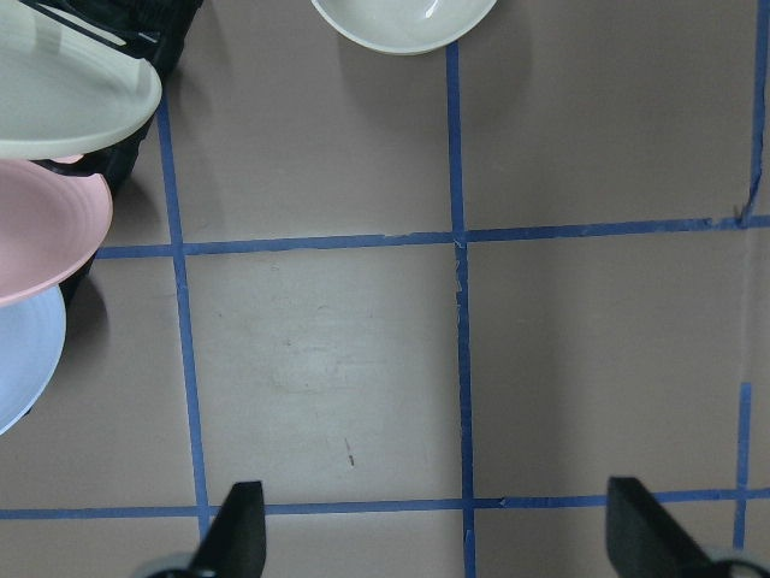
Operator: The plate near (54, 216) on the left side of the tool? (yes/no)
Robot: Yes
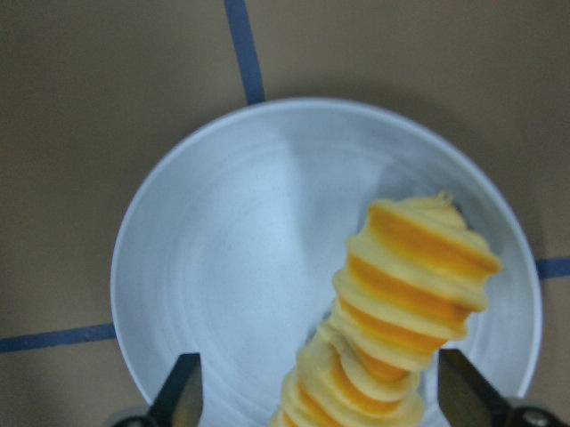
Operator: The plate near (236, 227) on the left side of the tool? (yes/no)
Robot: Yes
